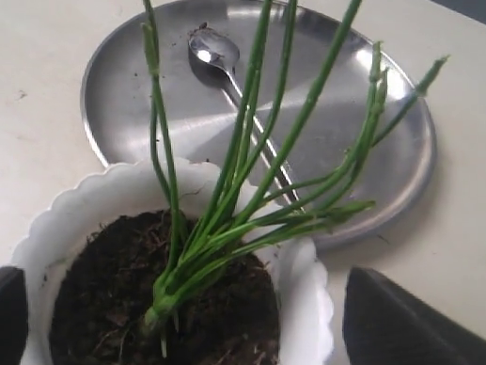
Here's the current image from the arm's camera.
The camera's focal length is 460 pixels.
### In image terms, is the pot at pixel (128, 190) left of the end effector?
Yes.

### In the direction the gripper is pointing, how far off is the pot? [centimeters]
9.1 cm.

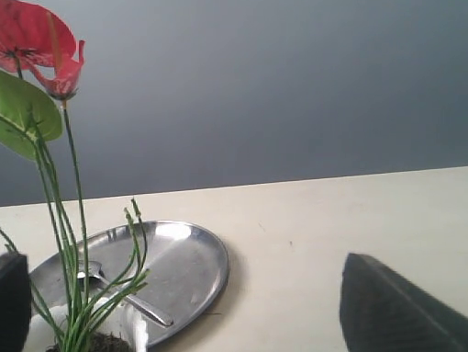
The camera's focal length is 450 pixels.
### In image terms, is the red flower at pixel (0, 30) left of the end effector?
Yes.

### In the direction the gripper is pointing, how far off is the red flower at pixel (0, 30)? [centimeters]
24.4 cm.

